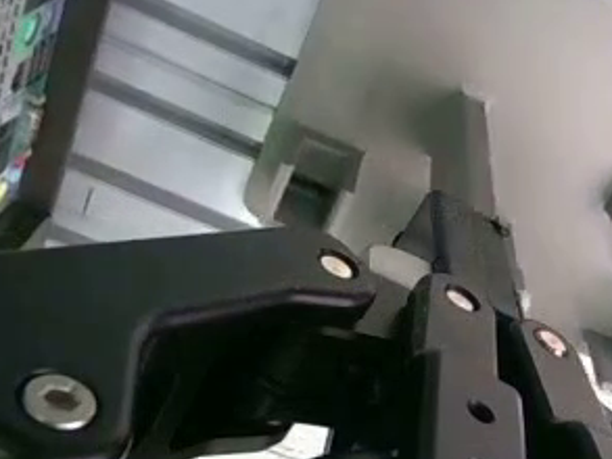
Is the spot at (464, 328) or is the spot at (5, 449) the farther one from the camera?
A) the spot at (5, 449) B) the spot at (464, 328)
B)
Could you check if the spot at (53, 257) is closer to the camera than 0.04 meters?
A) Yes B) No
B)
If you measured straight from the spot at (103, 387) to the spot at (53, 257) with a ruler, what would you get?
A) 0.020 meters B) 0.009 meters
A)
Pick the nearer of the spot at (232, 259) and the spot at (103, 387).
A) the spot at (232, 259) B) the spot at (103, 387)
B)
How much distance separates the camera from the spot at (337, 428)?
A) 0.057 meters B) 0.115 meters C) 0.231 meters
B)
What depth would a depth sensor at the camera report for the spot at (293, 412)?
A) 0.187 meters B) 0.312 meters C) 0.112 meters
C)
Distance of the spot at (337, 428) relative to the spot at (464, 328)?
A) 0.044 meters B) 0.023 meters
B)
